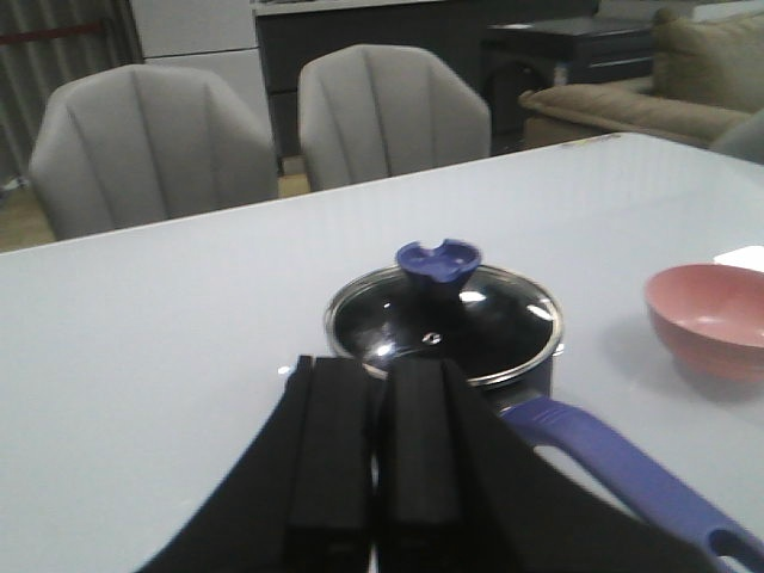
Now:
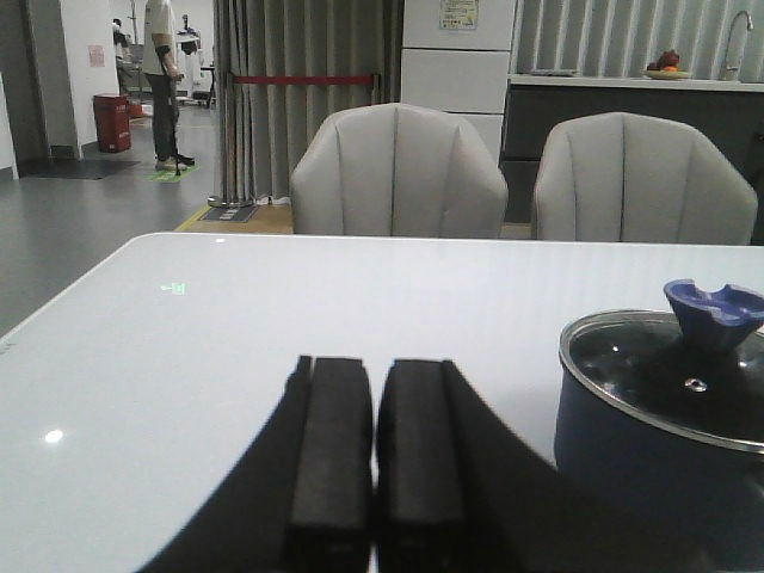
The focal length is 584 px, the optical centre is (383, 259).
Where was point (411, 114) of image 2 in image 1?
[151, 75]
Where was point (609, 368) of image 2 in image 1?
[365, 340]
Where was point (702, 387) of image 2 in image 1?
[437, 338]
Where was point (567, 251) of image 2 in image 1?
[336, 199]
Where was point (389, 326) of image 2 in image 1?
[172, 329]
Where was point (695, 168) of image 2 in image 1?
[435, 91]
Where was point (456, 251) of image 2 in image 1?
[230, 224]
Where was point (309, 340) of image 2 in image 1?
[85, 371]
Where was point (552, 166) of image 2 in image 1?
[310, 110]
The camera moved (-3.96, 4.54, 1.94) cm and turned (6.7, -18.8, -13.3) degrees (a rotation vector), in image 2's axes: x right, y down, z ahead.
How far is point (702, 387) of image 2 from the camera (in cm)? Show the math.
Same point in image 1: (437, 338)
Lens distortion: small
Corrected for the turn = (437, 338) rotated by (-6.7, 18.8, 13.3) degrees = (615, 454)
Parallax in x = 615 - 702 = -87 px
Pixels from centre = 615 - 383 = 232 px
Depth = (focal length * move right - pixels from centre * move ahead) / parallax = (584 * (-3.96) - 232 * 1.94) / (-87) = (-2312.64 - 450.08) / (-87) = -2762.72 / (-87) = 31.8 cm
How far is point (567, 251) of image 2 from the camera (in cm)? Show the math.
Same point in image 1: (336, 199)
Lens distortion: small
Corrected for the turn = (336, 199) rotated by (-6.7, 18.8, 13.3) degrees = (537, 280)
Parallax in x = 537 - 567 = -30 px
Pixels from centre = 537 - 383 = 154 px
Depth = (focal length * move right - pixels from centre * move ahead) / parallax = (584 * (-3.96) - 154 * 1.94) / (-30) = (-2312.64 - 298.76) / (-30) = -2611.4 / (-30) = 87.0 cm
